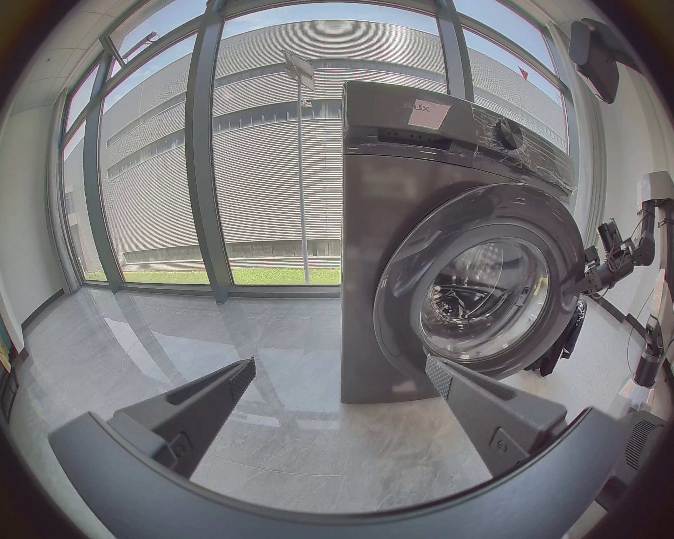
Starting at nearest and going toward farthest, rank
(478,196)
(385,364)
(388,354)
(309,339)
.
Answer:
(478,196) → (388,354) → (385,364) → (309,339)

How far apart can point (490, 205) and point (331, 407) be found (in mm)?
715

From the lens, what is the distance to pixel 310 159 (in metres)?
0.894

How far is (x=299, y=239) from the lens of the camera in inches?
42.96

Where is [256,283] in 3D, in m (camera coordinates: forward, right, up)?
(1.226, -0.561, -0.099)

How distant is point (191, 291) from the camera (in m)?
1.157

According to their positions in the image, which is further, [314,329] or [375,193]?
[314,329]

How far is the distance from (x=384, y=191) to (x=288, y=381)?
72.2 centimetres

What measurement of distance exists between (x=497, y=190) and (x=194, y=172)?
4.014 ft

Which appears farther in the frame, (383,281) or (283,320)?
(283,320)

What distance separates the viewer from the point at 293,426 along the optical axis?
0.473 meters

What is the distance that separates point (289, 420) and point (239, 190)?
3.798 feet

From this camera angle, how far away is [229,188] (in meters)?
0.950

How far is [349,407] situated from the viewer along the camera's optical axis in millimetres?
540

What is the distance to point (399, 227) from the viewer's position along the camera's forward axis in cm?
29.0

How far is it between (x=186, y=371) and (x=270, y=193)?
100.9 centimetres

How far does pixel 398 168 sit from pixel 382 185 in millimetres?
37

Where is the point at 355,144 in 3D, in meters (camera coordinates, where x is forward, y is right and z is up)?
(0.237, 0.029, 0.185)

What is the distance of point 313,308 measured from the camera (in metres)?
1.078

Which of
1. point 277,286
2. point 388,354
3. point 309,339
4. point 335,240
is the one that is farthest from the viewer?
point 277,286

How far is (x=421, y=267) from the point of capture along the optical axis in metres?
0.293

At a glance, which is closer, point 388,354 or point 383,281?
point 383,281

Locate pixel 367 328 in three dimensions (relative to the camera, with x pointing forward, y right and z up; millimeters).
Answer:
(379, 66, -128)
